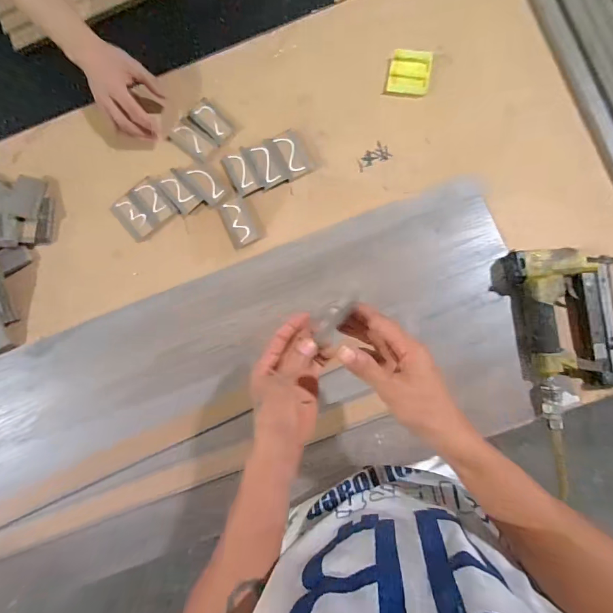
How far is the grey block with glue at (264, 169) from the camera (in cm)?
60.4
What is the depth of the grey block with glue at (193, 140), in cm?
61.8
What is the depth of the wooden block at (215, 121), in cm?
61.4
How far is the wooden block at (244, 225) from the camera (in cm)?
58.5
